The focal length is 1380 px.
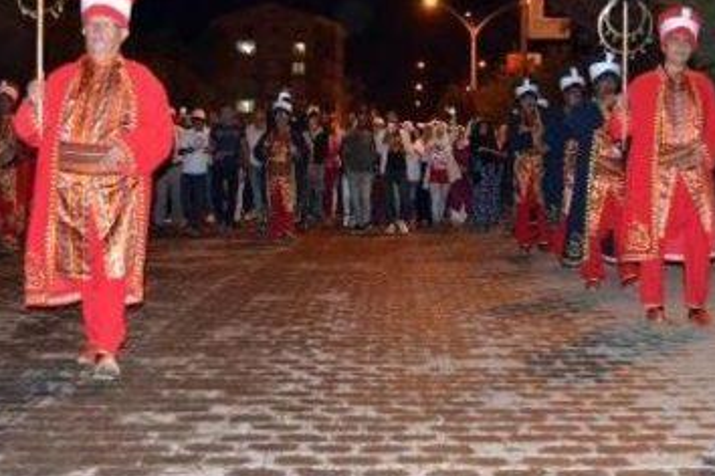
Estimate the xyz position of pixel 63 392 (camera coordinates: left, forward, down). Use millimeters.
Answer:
(1558, 7382, 818)

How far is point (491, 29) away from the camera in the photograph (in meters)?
78.8

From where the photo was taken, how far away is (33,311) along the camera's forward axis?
425 inches

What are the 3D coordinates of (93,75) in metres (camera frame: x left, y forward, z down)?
(1.50, 7.89, -0.93)

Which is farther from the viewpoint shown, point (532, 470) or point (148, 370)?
point (148, 370)

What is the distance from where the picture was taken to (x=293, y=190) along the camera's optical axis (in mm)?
20279

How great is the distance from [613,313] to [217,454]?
17.9 ft

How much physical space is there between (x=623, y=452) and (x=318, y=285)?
718 cm

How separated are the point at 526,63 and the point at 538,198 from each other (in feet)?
60.7

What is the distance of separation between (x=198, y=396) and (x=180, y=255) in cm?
948

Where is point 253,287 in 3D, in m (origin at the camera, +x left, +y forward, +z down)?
(0.96, 12.76, 0.45)

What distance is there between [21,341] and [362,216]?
1355 centimetres

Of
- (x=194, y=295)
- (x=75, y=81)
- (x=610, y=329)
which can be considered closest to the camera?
(x=75, y=81)

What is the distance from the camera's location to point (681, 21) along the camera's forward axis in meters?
9.72

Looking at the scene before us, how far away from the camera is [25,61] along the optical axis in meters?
62.2

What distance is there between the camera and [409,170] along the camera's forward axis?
75.5ft

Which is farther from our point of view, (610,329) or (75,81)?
(610,329)

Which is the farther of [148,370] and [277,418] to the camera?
[148,370]

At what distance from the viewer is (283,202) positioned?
2000cm

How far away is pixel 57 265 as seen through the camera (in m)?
7.84

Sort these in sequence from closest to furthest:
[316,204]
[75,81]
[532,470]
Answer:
[532,470], [75,81], [316,204]

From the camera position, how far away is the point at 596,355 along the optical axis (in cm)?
860

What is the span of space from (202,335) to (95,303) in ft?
5.68
